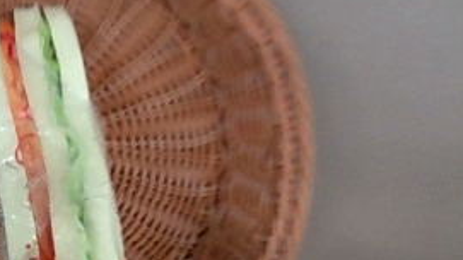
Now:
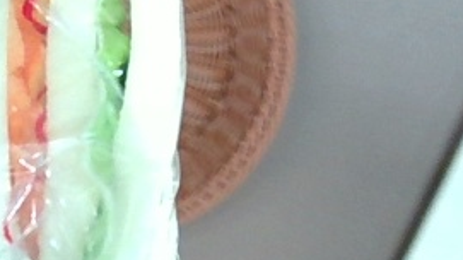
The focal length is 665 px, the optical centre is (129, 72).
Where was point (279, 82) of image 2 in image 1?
[295, 186]
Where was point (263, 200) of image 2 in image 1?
out of view
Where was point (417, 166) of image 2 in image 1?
out of view
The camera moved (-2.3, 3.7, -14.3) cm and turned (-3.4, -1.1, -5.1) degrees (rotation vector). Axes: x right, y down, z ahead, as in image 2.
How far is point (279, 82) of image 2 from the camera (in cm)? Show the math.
Match in image 1: (295, 186)
Lens distortion: small
Without the rotation = (295, 186) rotated by (3.4, 1.1, 5.1) degrees = (298, 161)
Parallax in y = 161 - 82 = 79 px
Pixels from centre = 161 - 72 = 89 px
Depth = (focal length · move down - pixels from centre · move ahead) / parallax = (665 · 3.7 - 89 · (-14.3)) / 79 = (2460.5 - (-1272.7)) / 79 = 3733.2 / 79 = 47.3 cm
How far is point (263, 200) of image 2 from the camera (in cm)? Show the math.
Match in image 1: out of view, so can't triangulate
Estimated depth ≈ 55.3 cm
